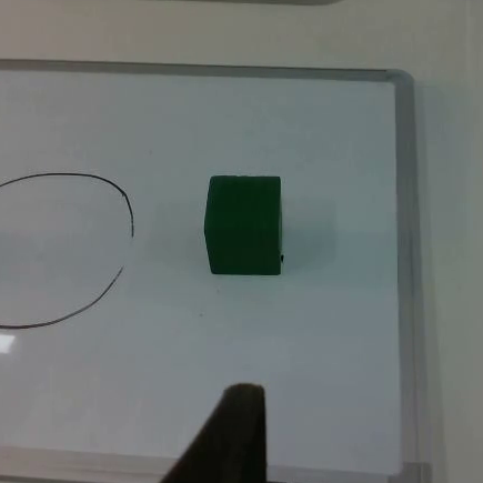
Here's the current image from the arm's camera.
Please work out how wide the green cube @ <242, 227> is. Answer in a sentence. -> Edge to edge, the green cube @ <242, 227> spans 0.049m.
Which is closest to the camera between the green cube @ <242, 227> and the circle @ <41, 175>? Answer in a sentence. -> Measured from the camera, the closer of the green cube @ <242, 227> and the circle @ <41, 175> is the green cube.
